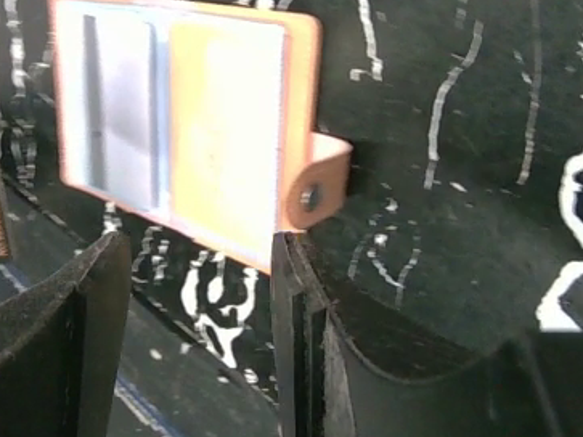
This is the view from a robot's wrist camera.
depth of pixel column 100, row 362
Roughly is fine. About 12 centimetres from the camera.
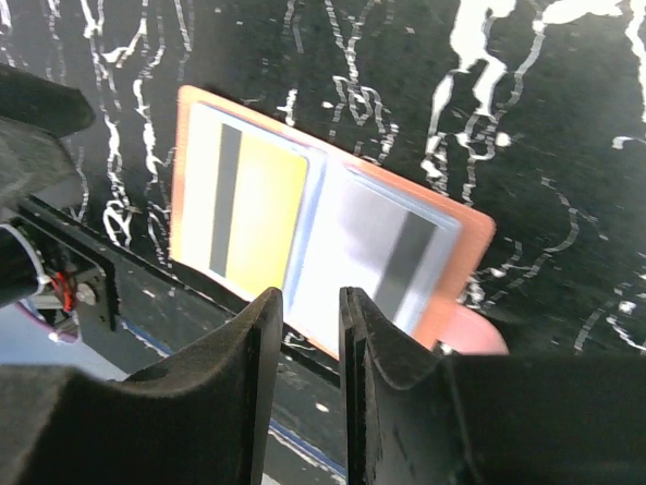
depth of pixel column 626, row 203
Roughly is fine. About 14 centimetres from the camera.
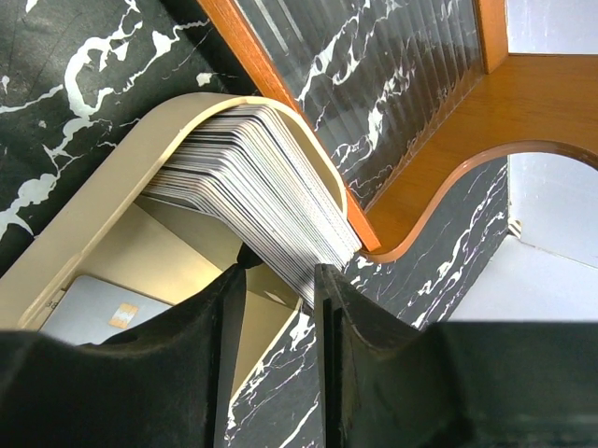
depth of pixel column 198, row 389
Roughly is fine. About 7 centimetres from the camera.
